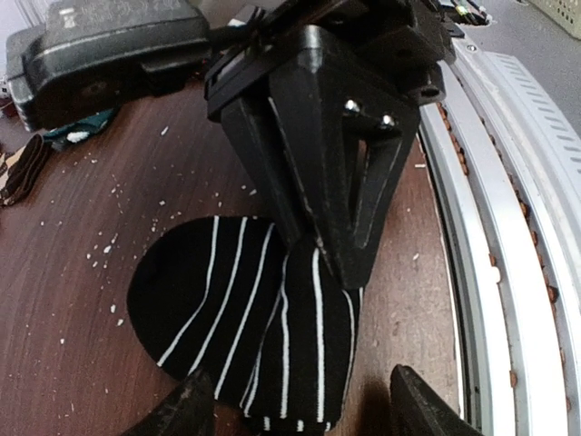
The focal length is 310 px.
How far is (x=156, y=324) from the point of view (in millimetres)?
118

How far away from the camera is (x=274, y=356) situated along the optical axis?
8.8 cm

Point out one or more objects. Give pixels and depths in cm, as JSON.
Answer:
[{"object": "metal rail", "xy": [508, 273], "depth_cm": 12.0}]

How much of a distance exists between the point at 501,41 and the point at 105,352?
43.6 centimetres

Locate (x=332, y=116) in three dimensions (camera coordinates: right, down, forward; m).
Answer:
(0.010, -0.032, 0.085)

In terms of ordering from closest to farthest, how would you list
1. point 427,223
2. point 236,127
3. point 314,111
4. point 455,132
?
point 314,111, point 236,127, point 427,223, point 455,132

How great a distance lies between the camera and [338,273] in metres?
0.101

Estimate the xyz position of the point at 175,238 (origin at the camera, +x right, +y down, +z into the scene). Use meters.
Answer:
(-0.061, 0.006, 0.142)

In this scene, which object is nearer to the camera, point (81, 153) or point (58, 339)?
point (58, 339)

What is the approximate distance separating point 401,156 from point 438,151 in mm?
79

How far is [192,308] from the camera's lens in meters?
0.123

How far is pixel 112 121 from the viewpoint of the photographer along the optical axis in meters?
0.239

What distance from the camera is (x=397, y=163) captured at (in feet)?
0.363

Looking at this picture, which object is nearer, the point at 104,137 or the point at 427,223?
the point at 427,223

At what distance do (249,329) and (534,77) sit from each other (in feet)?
1.022

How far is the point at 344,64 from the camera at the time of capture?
0.277 feet

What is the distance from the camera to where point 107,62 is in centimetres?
5.1

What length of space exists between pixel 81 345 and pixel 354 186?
0.520ft
